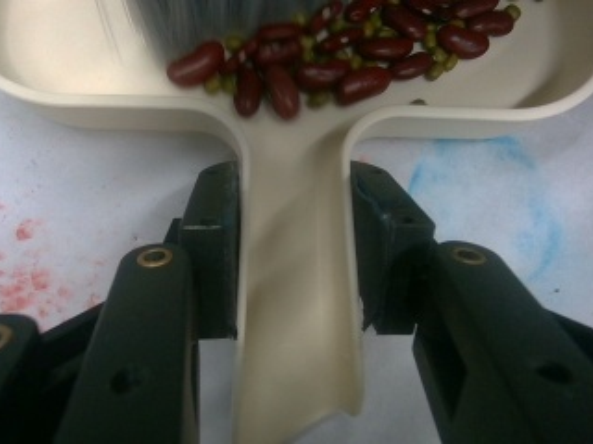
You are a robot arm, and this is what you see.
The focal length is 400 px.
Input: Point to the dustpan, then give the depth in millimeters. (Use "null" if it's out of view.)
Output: x=297, y=269, 99 millimeters
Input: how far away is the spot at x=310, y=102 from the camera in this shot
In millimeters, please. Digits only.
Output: 108
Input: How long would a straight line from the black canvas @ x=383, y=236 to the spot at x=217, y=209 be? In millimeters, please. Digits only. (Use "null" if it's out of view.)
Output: null
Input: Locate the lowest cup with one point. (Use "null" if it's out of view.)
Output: null
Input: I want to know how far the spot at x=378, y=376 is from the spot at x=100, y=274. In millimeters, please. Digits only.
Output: 79
